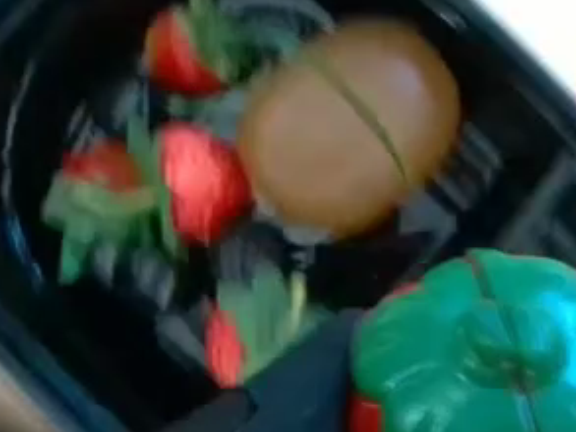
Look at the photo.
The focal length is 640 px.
- Roughly how much farther back than the green cap at (502,401) is pixel (311,289), in millimeters?
- 116mm.
- Tell me how far it is between pixel (16,18) and the brown kiwi at (352,128). (in millimeters)
- 88mm.
- Which of these is closer to the viewer: pixel (116,38) or the brown kiwi at (352,128)?
- The brown kiwi at (352,128).
- Of the two, pixel (54,79) and pixel (553,395), which is closest to the camera?
- Pixel (553,395).
- What depth does the camera see pixel (516,175) at, in millimeters?
- 183mm.
- Estimate the distance that separates the green cap at (502,401) and pixel (24,358). (in millimeters)
- 140mm.
